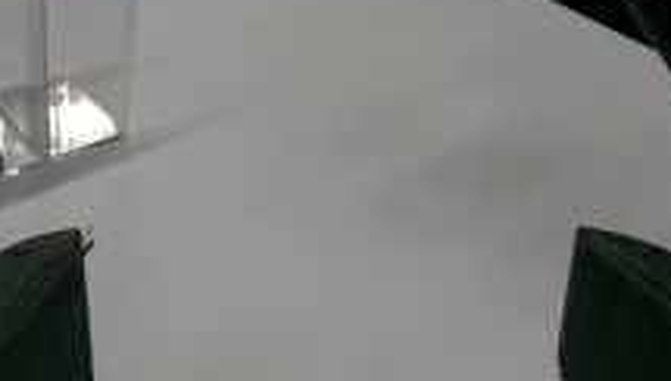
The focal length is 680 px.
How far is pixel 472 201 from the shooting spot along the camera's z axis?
334 millimetres

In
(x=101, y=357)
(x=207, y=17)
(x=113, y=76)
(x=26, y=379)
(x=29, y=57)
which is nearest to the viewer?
(x=26, y=379)

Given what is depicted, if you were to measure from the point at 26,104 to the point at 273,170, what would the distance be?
112 mm

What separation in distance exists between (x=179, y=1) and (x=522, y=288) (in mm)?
271

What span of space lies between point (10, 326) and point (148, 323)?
16.7 cm

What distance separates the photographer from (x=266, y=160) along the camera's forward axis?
0.32m

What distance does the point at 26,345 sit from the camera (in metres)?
0.07

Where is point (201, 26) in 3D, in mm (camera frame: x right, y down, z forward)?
(-81, -98, 406)

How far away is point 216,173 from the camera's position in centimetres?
30.3

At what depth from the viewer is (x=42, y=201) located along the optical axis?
26.1 cm

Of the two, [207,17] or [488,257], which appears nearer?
[488,257]

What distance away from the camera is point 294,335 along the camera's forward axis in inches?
9.54

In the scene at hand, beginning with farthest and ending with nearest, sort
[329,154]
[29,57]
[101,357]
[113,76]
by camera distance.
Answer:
[329,154], [113,76], [29,57], [101,357]

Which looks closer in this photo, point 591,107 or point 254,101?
point 254,101

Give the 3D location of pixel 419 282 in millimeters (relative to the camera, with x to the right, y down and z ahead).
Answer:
(34, 38, 281)

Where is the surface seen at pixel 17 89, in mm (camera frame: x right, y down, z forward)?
(-119, -38, 243)

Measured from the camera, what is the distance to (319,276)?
26.9 cm

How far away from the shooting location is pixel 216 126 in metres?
0.33

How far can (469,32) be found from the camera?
1.607ft

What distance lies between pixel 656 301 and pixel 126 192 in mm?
232

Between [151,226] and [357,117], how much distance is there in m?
0.14

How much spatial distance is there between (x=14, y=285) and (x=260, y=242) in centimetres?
20.1

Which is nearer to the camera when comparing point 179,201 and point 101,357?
point 101,357
